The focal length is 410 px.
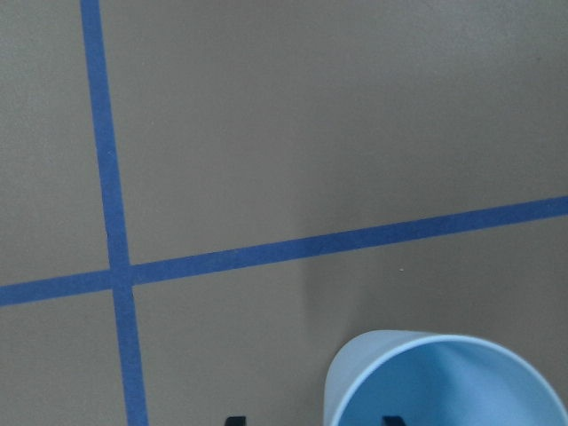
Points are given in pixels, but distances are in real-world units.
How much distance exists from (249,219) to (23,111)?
13.1 centimetres

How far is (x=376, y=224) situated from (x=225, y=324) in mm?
92

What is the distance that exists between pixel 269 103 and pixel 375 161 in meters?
0.06

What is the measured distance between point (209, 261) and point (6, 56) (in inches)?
6.02

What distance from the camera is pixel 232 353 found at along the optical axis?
0.675 feet

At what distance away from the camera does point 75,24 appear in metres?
0.22

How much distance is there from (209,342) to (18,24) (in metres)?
0.20

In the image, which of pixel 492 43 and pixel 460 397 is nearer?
pixel 460 397

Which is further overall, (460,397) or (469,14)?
(469,14)

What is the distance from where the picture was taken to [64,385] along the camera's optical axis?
20.1 centimetres

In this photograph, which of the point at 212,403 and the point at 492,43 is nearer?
the point at 212,403

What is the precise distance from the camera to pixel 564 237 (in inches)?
8.52

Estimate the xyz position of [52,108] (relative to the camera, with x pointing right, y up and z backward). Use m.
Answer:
(-0.121, 0.055, -0.215)

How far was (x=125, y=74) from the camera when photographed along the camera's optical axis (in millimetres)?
217

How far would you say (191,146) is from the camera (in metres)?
0.21

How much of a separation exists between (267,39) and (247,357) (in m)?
0.17

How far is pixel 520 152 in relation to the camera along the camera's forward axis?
0.723 ft

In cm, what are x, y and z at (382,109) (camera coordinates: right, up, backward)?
(5.2, 5.6, -22.0)

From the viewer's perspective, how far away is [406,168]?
0.714 ft

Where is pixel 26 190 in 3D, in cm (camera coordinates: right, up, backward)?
(-13.2, 1.2, -21.0)

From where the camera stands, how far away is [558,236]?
216mm
